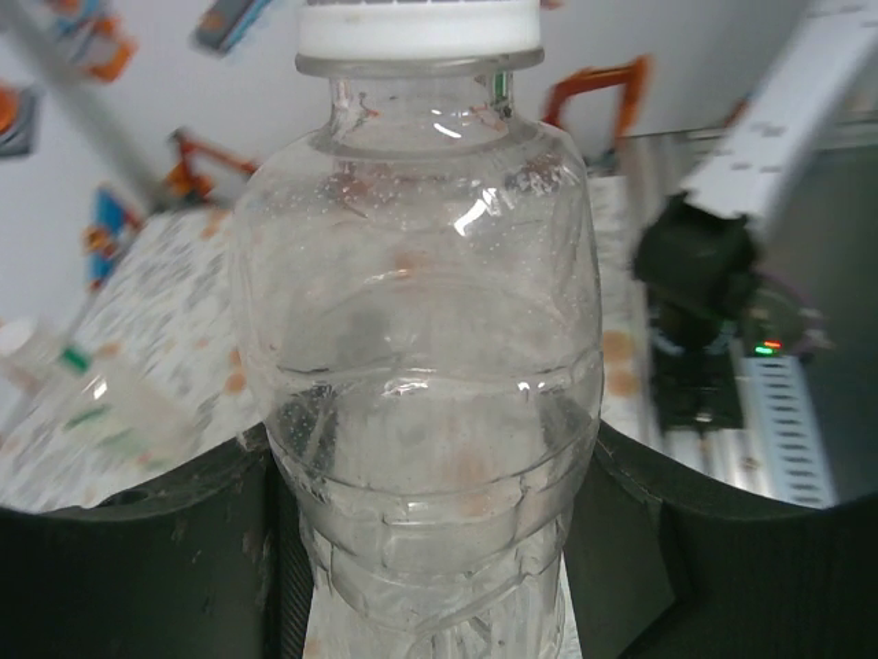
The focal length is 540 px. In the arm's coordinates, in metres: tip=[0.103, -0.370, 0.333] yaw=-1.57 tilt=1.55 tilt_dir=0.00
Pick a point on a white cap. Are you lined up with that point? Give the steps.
White cap: at (349, 30)
Going straight down, the gripper lands at: (547, 622)
Gap right in the picture ≈ 0.011 m, ignoring height (the point only appears left of the landing spot because of the viewpoint)
Gap up in the picture ≈ 0.001 m
Picture right, in the arm's axes = (cos(yaw), sin(yaw)) = (cos(-1.57), sin(-1.57)) = (0.001, -1.000)
Picture up, in the arm's axes = (-sin(yaw), cos(yaw)) = (1.000, 0.001)
Move = gap right * picture right + gap up * picture up = 0.011 * (0.001, -1.000) + 0.001 * (1.000, 0.001) = (0.001, -0.011) m
Goal = tip + move = (0.103, -0.370) + (0.001, -0.011) = (0.104, -0.381) m
Length of the move = sqrt(0.001^2 + (-0.011)^2) = 0.011 m
Lined up (within 0.02 m)? 0.011 < 0.02, so yes
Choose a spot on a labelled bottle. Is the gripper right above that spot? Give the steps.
Labelled bottle: at (102, 404)
Going straight down, the gripper lands at: (547, 622)
Gap right in the picture ≈ -0.347 m
Gap up in the picture ≈ 0.156 m
Picture right, in the arm's axes = (cos(yaw), sin(yaw)) = (cos(-1.57), sin(-1.57)) = (0.001, -1.000)
Picture up, in the arm's axes = (-sin(yaw), cos(yaw)) = (1.000, 0.001)
Move = gap right * picture right + gap up * picture up = -0.347 * (0.001, -1.000) + 0.156 * (1.000, 0.001) = (0.156, 0.347) m
Goal = tip + move = (0.103, -0.370) + (0.156, 0.347) = (0.259, -0.023) m
Length of the move = sqrt(0.156^2 + 0.347^2) = 0.380 m
Lined up (within 0.02 m)? 0.380 >= 0.02, so no
